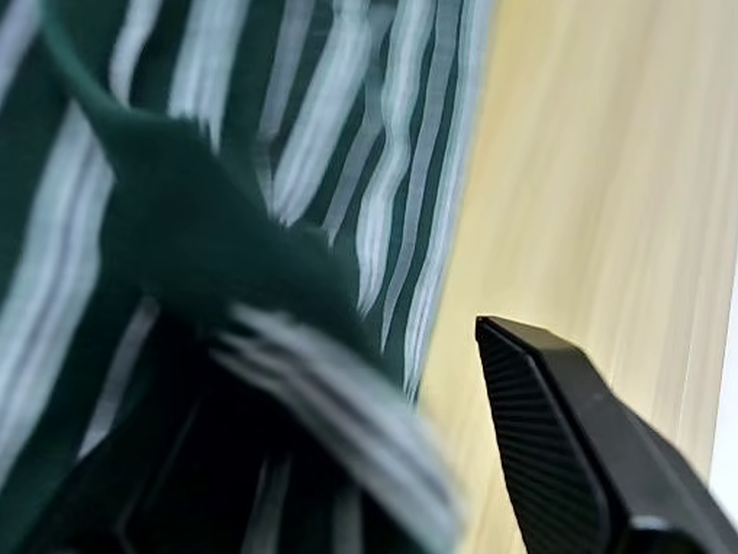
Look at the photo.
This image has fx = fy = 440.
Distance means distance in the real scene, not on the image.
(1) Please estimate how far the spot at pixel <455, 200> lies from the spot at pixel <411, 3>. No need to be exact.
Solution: 7 cm.
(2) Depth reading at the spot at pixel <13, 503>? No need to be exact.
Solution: 8 cm.
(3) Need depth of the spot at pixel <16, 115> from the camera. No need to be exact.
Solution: 9 cm.
